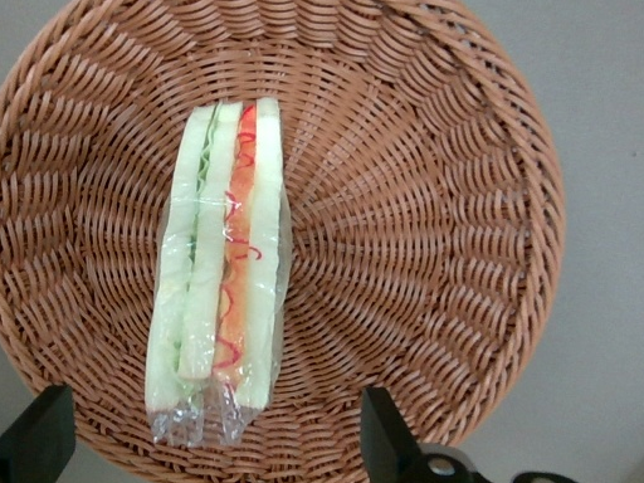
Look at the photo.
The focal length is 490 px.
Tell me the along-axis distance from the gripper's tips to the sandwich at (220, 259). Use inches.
1.7 inches
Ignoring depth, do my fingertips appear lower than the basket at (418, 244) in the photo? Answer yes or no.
yes
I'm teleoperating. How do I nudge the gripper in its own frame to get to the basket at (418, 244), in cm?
right: 10.3 centimeters, up: 3.0 centimeters and forward: 11.7 centimeters
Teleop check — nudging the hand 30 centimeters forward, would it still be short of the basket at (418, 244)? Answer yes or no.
no
